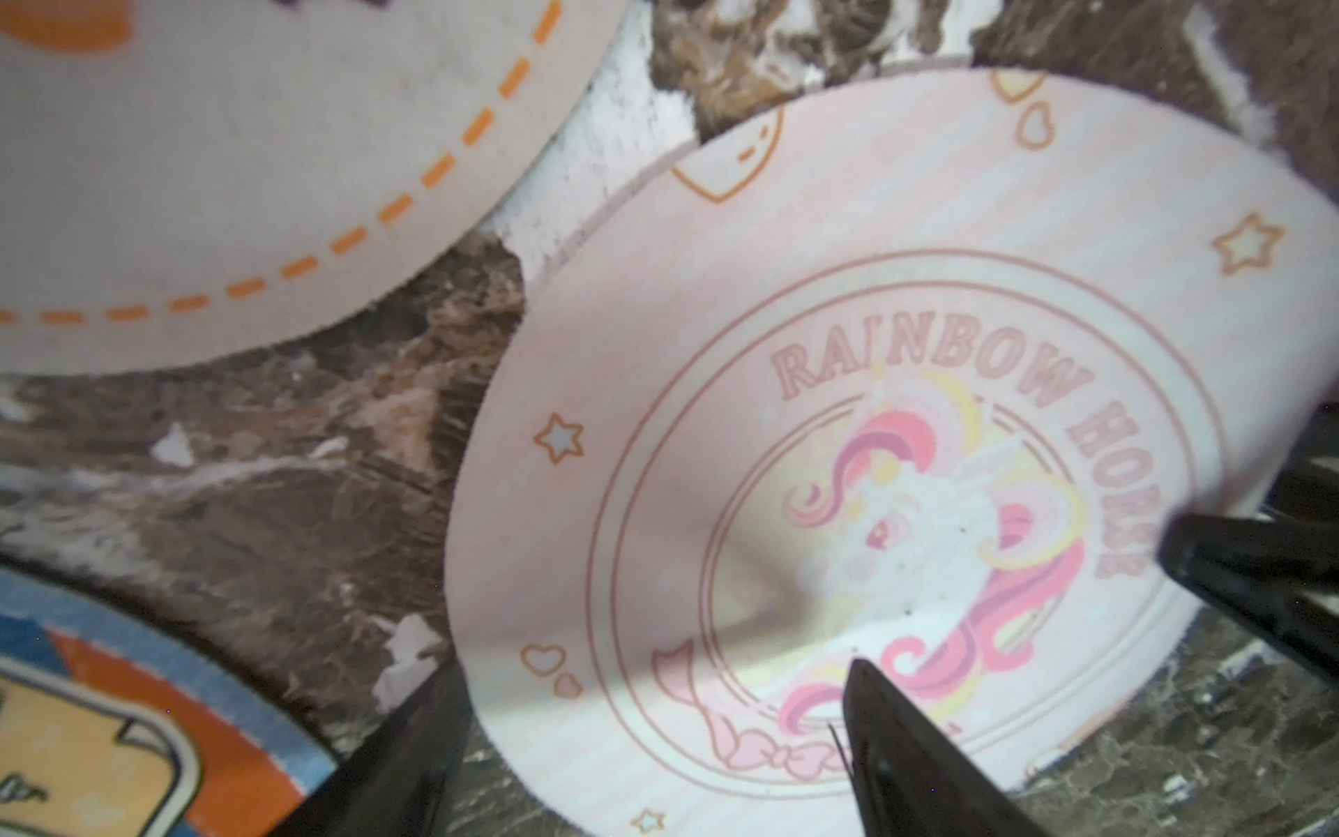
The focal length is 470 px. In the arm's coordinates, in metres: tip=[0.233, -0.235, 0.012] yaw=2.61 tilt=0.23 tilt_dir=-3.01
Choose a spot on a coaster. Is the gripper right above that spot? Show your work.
Coaster: pixel (950, 329)
Going straight down, the gripper lands at: (657, 670)
Offset right in the picture ≈ 0.054 m
Offset up in the picture ≈ 0.064 m
Picture right, in the arm's axes = (cos(yaw), sin(yaw)) = (cos(2.61), sin(2.61)) = (-0.862, 0.507)
Picture up, in the arm's axes = (-sin(yaw), cos(yaw)) = (-0.507, -0.862)
Move = offset right · picture right + offset up · picture up = 0.054 · (-0.862, 0.507) + 0.064 · (-0.507, -0.862) = (-0.079, -0.028) m
Goal = tip + move = (0.233, -0.235) + (-0.079, -0.028) = (0.154, -0.263) m
Length of the move = √((-0.079)² + (-0.028)²) = 0.084 m
Lined up (within 0.02 m)? 0.084 ≥ 0.02, so no
